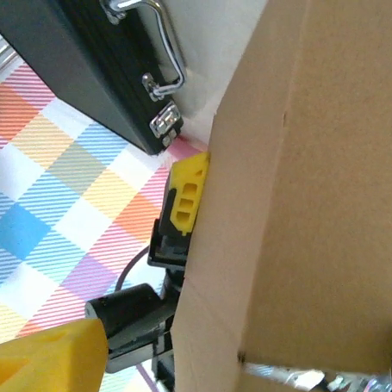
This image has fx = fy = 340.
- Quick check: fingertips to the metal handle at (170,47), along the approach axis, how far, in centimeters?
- around 25.9 centimeters
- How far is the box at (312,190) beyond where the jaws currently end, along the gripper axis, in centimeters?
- around 0.9 centimeters
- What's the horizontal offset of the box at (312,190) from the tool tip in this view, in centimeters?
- right by 1.6 centimeters
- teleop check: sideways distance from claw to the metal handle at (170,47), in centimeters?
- left by 6.3 centimeters
